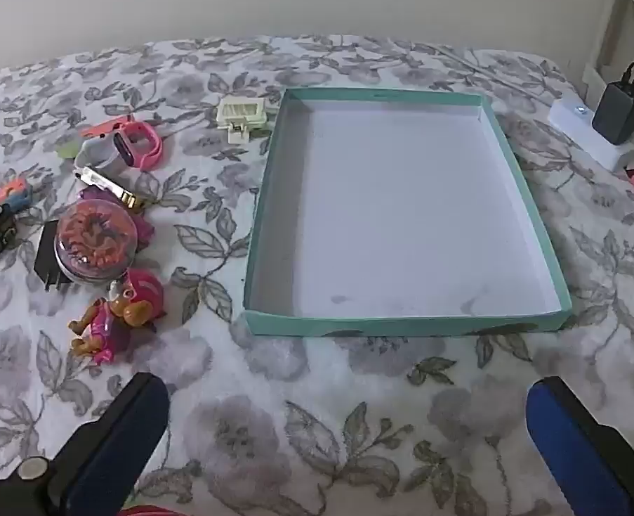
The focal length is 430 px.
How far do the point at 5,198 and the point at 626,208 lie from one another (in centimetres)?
67.9

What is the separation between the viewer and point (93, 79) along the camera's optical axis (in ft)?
1.932

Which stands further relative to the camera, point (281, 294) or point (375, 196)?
point (375, 196)

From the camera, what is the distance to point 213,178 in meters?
0.414

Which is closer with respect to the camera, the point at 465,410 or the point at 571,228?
the point at 465,410

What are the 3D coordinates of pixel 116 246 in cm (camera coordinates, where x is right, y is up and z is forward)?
(-16.3, 0.9, 32.4)

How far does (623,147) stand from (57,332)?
0.609 m

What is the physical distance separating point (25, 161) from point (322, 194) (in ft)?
1.302

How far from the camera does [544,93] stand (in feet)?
1.736

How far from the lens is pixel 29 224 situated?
38.5 cm

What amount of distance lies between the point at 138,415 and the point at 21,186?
43.1 centimetres

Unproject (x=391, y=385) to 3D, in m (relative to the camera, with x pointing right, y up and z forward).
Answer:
(0.049, -0.085, 0.275)

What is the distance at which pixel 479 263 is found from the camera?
33.4 cm

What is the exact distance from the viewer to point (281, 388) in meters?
0.276

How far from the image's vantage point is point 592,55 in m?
0.589

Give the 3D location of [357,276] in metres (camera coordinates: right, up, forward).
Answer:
(0.031, -0.014, 0.331)

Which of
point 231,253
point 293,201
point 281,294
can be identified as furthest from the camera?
point 293,201

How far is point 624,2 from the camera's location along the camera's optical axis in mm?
505

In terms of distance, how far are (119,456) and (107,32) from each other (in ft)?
2.728

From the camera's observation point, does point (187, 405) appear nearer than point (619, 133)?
Yes

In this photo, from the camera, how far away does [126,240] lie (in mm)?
330

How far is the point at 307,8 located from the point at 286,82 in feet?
0.653

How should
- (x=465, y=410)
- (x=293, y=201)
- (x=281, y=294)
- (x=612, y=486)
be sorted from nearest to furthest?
(x=612, y=486) → (x=465, y=410) → (x=281, y=294) → (x=293, y=201)
